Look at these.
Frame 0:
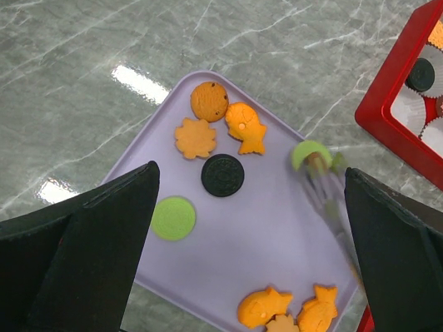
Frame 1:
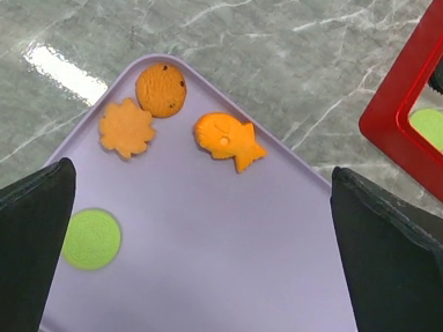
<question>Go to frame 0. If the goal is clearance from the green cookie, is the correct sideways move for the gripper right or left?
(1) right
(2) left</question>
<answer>(2)</answer>
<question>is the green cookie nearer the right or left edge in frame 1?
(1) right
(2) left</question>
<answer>(2)</answer>
